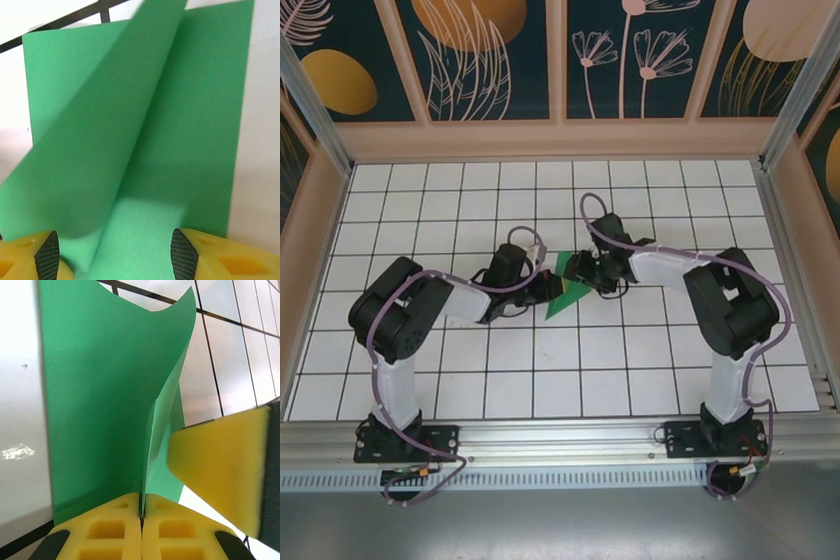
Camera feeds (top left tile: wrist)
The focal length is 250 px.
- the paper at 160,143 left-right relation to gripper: right
